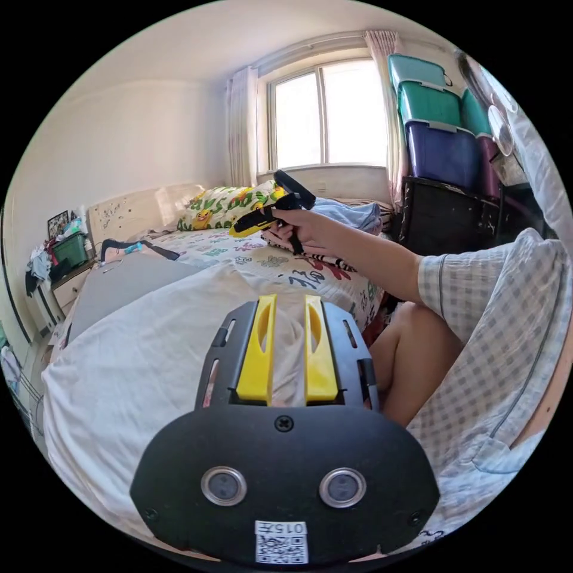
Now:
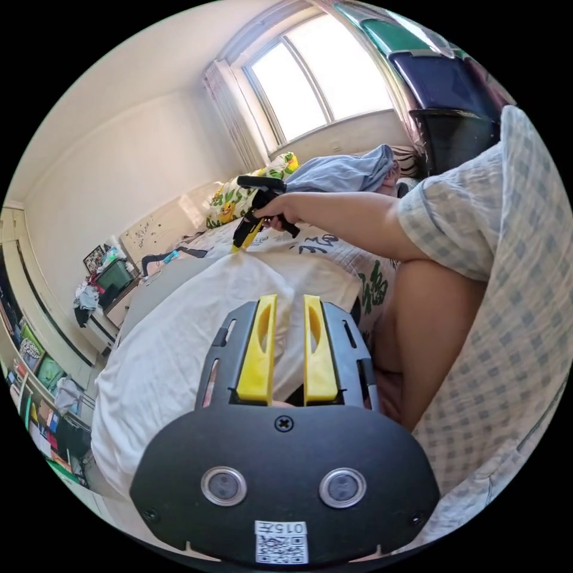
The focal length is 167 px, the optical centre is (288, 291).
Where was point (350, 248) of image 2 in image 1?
[336, 288]
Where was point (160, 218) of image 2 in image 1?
[133, 204]
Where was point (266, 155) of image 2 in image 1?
[255, 175]
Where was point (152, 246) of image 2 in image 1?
[116, 230]
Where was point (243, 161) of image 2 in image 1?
[230, 174]
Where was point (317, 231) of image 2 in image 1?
[306, 265]
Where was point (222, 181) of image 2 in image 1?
[204, 187]
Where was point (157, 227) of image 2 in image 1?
[127, 212]
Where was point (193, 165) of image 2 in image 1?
[182, 160]
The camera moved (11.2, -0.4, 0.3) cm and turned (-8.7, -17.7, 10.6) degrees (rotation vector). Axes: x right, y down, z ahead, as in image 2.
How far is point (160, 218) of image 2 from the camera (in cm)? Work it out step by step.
Match in image 1: (133, 204)
Lens distortion: too large to triangulate
Estimated depth ≈ 212.9 cm
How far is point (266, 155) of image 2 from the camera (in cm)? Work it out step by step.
Match in image 1: (255, 175)
Lens distortion: too large to triangulate
Estimated depth ≈ 206.6 cm
